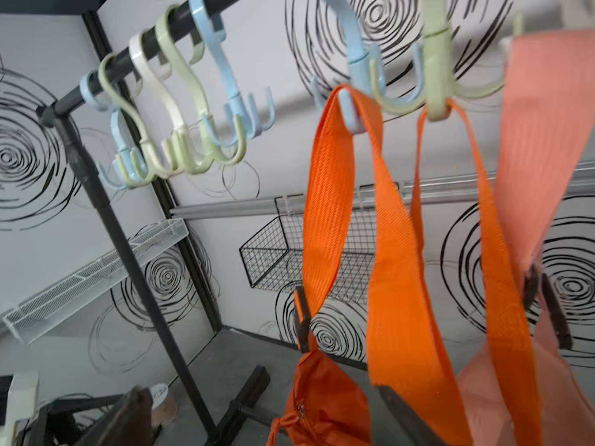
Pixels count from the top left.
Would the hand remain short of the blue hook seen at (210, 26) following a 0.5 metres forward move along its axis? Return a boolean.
false

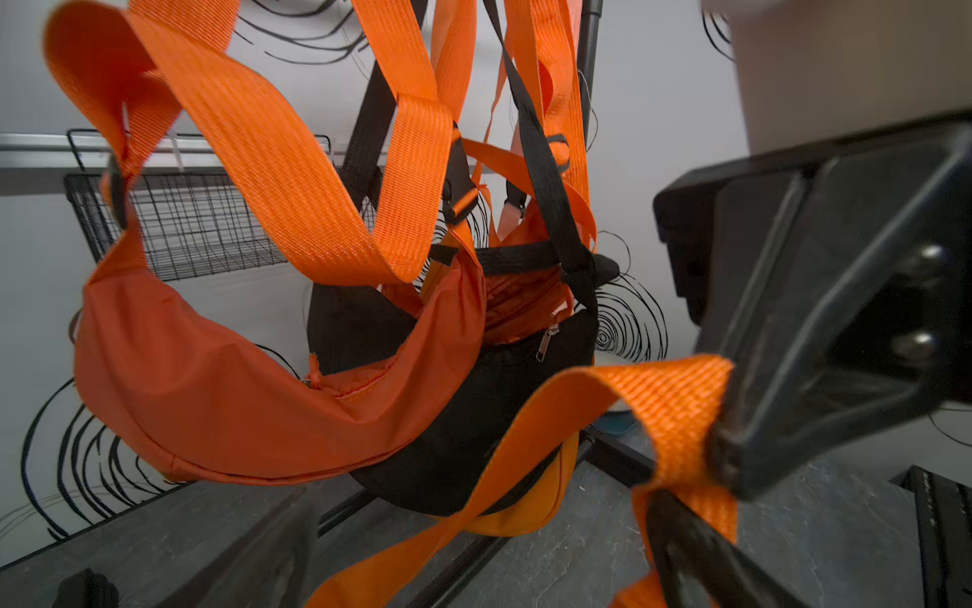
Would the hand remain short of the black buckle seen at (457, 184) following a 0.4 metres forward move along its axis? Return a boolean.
false

